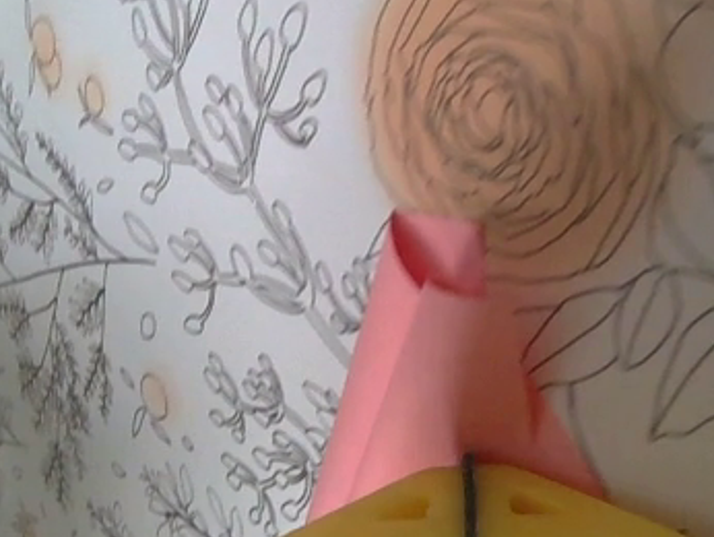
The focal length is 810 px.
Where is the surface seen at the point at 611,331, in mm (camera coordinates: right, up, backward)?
(25, -6, -78)

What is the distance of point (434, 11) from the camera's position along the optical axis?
0.085 m

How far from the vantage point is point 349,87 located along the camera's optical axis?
9.8 cm

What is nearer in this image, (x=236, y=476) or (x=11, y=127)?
(x=236, y=476)

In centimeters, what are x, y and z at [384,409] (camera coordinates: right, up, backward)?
(0.3, -1.6, -9.6)

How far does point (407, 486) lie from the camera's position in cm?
8.5

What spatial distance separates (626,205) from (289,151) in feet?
0.165

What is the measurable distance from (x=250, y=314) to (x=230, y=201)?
1.7cm

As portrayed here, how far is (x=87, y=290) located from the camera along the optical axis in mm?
166

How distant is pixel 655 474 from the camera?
0.256 ft

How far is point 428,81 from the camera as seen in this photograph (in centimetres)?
8.8

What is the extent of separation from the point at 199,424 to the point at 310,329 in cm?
4.0

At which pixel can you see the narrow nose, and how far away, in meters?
(450,323), 0.088 meters

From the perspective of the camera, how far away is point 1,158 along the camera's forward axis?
184 mm

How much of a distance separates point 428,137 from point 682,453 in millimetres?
42

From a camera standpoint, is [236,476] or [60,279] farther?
[60,279]

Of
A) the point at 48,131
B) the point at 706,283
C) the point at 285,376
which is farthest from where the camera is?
the point at 48,131

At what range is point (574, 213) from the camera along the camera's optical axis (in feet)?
0.256
